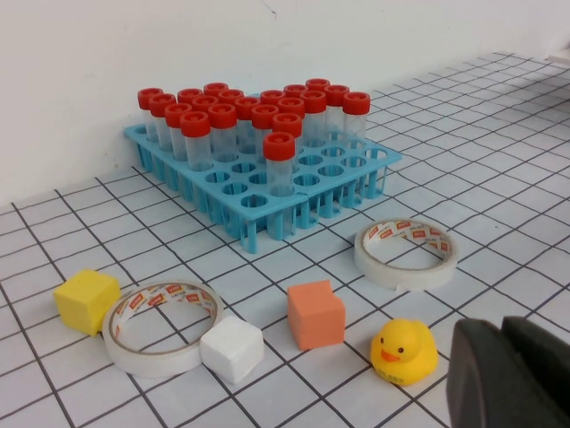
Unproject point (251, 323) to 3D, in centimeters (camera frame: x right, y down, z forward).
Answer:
(-2.8, 9.0, 44.7)

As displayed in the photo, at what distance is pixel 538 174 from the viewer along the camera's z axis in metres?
0.669

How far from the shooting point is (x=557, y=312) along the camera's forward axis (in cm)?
45.2

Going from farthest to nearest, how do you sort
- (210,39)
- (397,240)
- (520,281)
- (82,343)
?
(210,39)
(397,240)
(520,281)
(82,343)

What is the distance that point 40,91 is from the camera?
1.996 feet

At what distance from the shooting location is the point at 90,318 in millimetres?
425

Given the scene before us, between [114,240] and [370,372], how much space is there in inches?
11.83

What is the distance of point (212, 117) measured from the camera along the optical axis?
22.23 inches

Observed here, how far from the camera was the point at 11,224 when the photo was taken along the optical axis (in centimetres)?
59.0

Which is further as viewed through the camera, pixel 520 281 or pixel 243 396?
pixel 520 281

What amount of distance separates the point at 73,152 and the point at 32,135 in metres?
0.052

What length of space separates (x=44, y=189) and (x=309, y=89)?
13.19 inches

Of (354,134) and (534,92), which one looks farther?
(534,92)

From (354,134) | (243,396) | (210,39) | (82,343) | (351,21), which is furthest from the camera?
(351,21)

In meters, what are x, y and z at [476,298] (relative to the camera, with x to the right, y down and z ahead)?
(0.164, 0.072, 0.469)

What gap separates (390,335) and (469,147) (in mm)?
444

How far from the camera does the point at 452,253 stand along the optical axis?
50.1 cm

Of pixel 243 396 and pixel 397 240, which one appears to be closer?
pixel 243 396

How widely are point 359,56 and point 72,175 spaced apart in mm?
502

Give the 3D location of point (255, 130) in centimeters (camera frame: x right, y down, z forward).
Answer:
(-3.1, -8.8, 57.5)

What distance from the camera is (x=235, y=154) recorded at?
0.599m

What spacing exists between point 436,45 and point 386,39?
0.490ft

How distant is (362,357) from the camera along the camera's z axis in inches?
16.20
